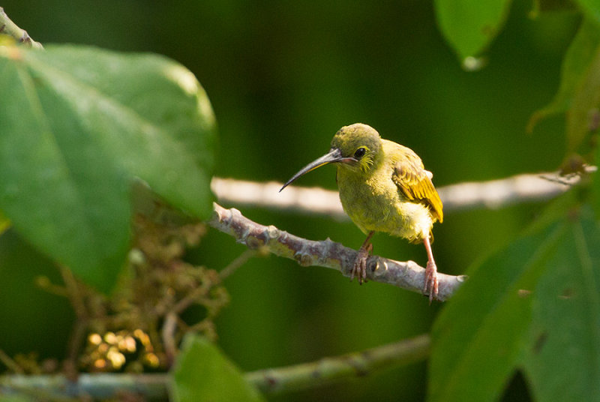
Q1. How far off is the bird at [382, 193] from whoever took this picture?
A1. Roughly 0.481 m.

